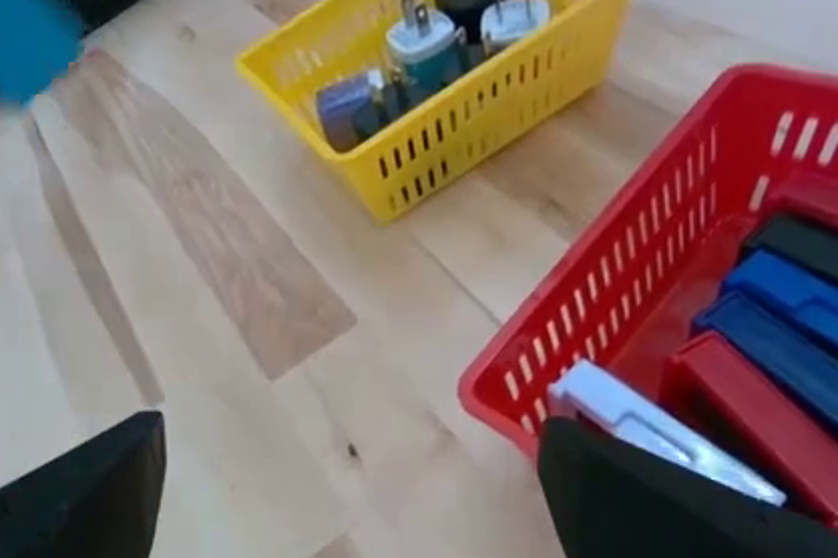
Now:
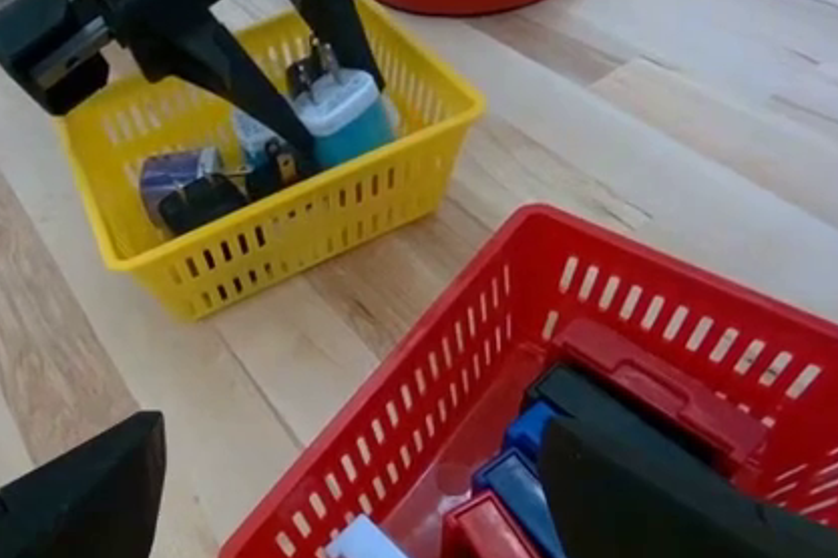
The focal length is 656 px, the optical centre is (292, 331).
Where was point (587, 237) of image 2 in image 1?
[806, 88]
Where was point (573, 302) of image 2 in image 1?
[788, 161]
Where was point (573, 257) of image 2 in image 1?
[788, 113]
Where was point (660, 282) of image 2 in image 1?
out of view
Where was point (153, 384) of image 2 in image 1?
[356, 284]
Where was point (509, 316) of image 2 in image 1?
[714, 185]
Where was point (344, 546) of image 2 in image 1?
[568, 386]
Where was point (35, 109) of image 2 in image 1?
[217, 67]
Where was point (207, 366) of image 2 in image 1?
[405, 267]
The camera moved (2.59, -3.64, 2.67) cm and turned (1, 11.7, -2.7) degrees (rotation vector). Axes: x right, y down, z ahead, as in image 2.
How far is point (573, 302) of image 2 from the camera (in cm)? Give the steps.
Match in image 1: (788, 161)
Lens distortion: small
With the camera's turn undone = (788, 161) rotated by (-1, -11.7, 2.7) degrees = (608, 210)
Disparity in y = 210 - 302 = -92 px
Pixels from centre = 210 - 331 = -121 px
Depth = (focal length · move down - pixels from centre · move ahead) / disparity = (656 · (-3.64) - (-121) · 2.67) / (-92) = (-2387.84 - (-323.07)) / (-92) = -2064.77 / (-92) = 22.4 cm
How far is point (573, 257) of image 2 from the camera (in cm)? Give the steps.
Match in image 1: (788, 113)
Lens distortion: small
With the camera's turn undone = (788, 113) rotated by (-1, -11.7, 2.7) degrees = (609, 168)
Disparity in y = 168 - 257 = -89 px
Pixels from centre = 168 - 331 = -163 px
Depth = (focal length · move down - pixels from centre · move ahead) / disparity = (656 · (-3.64) - (-163) · 2.67) / (-89) = (-2387.84 - (-435.21)) / (-89) = -1952.63 / (-89) = 21.9 cm
